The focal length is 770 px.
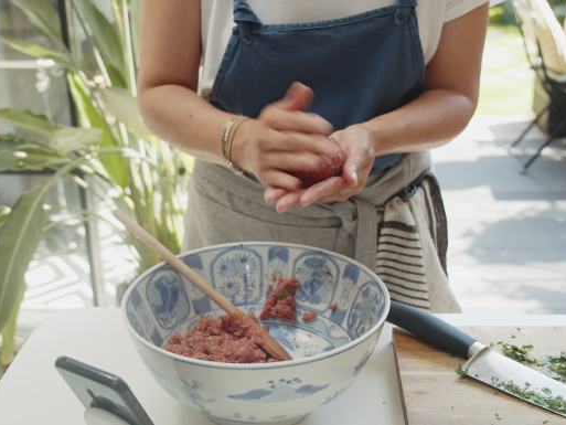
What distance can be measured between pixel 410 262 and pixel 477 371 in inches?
10.3

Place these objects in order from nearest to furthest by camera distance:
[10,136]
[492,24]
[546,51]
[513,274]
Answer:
[10,136]
[513,274]
[546,51]
[492,24]

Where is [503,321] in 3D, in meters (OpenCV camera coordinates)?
(0.26, 0.13, 0.89)

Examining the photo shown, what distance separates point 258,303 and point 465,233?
2367 millimetres

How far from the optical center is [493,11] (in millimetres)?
5415

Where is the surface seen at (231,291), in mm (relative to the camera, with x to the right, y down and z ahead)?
(-59, 91, 875)

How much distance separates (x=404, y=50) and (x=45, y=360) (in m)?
0.55

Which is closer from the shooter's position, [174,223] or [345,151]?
[345,151]

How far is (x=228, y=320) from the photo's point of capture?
809 mm

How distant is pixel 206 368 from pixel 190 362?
2 centimetres

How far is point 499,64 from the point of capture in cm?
474

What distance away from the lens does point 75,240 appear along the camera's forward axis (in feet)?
7.53

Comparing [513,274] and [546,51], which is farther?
[546,51]

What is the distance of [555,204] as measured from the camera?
10.8 feet

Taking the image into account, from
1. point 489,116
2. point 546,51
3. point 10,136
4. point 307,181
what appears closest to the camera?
point 307,181

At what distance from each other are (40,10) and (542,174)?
261 cm

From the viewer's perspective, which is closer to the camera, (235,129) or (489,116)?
(235,129)

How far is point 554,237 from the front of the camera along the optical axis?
10.0ft

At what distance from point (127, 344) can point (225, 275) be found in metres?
0.13

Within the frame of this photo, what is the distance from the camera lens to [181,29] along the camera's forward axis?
928mm

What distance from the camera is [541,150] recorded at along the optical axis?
3.67 metres

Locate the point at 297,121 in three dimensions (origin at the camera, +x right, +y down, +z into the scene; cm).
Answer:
(1, -9, 74)

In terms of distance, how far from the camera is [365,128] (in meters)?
0.83
